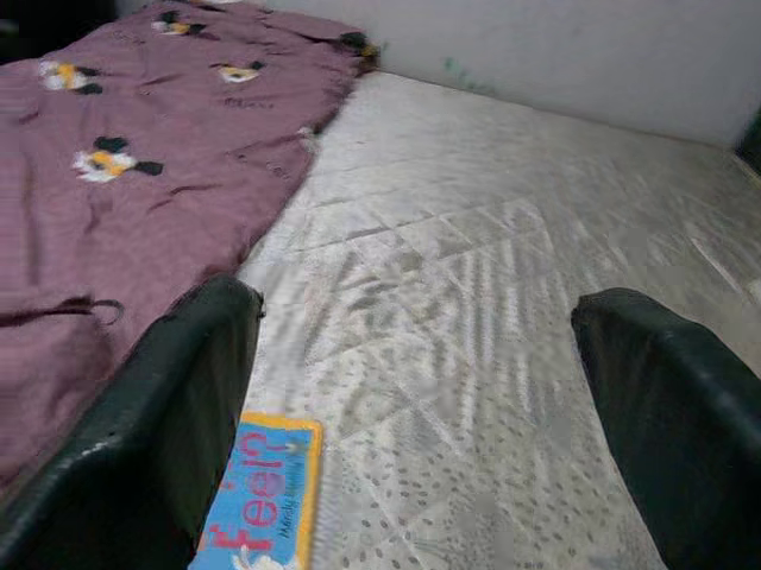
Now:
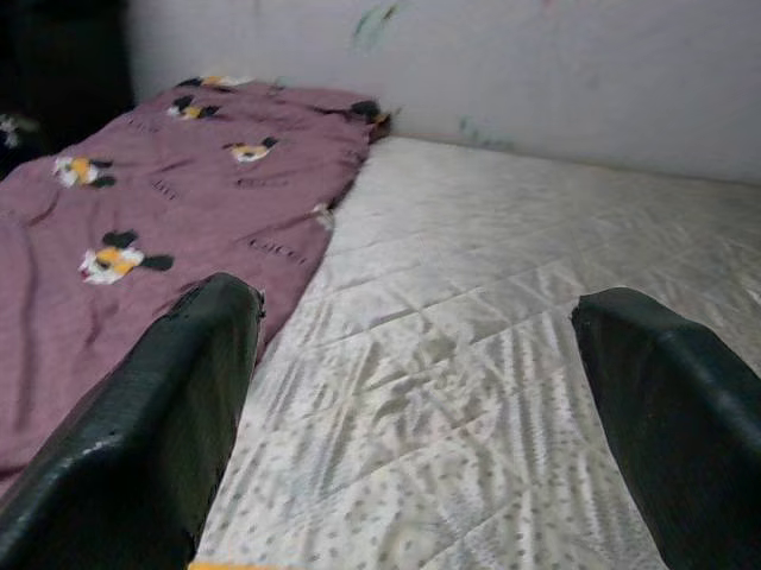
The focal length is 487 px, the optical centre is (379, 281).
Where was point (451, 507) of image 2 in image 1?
[407, 381]
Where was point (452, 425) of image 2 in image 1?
[414, 321]
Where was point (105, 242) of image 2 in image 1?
[97, 145]
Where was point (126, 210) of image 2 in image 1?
[116, 118]
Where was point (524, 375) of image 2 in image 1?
[482, 288]
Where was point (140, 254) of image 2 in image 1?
[132, 159]
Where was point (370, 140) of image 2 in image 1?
[357, 73]
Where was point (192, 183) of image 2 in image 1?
[180, 98]
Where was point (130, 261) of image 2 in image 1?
[122, 164]
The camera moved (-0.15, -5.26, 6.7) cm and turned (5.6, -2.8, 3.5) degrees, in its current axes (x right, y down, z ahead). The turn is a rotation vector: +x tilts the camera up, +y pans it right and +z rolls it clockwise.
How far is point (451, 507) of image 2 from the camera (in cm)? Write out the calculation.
Match in image 1: (407, 381)
Lens distortion: small
With the camera's turn undone = (407, 381) rotated by (-5.6, 2.8, -3.5) degrees = (440, 430)
Disparity in y = 430 - 507 = -77 px
Pixels from centre = 430 - 281 = 149 px
Depth = (focal length × move down - pixels from centre × move ahead) / disparity = (487 × (-5.26) - 149 × 6.7) / (-77) = (-2561.62 - 998.3) / (-77) = -3559.92 / (-77) = 46.2 cm
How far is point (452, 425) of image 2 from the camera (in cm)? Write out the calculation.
Match in image 1: (414, 321)
Lens distortion: small
With the camera's turn undone = (414, 321) rotated by (-5.6, 2.8, -3.5) degrees = (443, 367)
Disparity in y = 367 - 425 = -58 px
Pixels from centre = 367 - 281 = 86 px
Depth = (focal length × move down - pixels from centre × move ahead) / disparity = (487 × (-5.26) - 86 × 6.7) / (-58) = (-2561.62 - 576.2) / (-58) = -3137.82 / (-58) = 54.1 cm
